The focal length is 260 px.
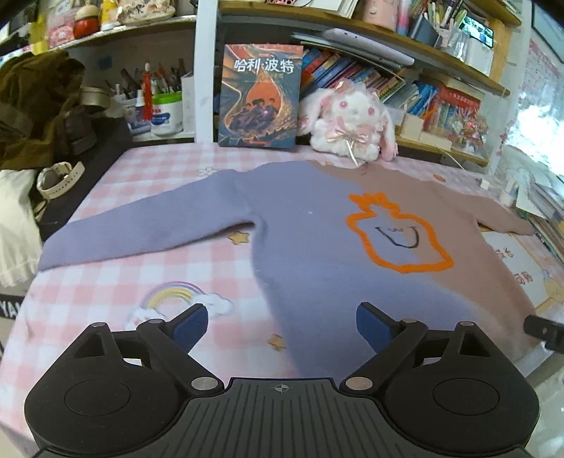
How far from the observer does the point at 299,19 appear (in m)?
0.445

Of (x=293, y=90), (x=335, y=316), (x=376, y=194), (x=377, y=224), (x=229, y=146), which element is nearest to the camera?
(x=335, y=316)

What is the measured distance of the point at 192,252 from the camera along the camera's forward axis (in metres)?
0.281

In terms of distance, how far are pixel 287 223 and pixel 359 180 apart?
0.202 metres

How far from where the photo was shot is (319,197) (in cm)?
37.9

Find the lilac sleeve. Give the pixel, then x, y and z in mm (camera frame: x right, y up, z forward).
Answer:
(141, 226), at (-178, 21, 298)

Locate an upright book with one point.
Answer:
(259, 97)

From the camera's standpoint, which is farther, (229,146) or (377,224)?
(229,146)

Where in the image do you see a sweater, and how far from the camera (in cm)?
[317, 254], 28.4 cm

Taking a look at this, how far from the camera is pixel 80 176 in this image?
327 millimetres

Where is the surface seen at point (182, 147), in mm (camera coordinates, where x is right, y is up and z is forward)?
(-216, 204, 511)

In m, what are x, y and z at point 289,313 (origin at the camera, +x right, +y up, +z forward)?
(0.005, -0.062, 0.226)

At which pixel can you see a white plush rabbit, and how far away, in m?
(349, 123), 0.500 m

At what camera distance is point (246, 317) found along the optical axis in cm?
22.6

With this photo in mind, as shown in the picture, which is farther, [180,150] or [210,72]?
[180,150]

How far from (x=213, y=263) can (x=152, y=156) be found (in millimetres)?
346

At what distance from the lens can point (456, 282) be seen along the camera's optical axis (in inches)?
10.82

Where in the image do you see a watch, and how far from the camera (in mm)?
[60, 180], 315 mm

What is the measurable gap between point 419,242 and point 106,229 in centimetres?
42.0

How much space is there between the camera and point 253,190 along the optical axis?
1.194ft

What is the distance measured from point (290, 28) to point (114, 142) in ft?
1.714

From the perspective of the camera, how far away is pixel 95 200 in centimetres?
33.9
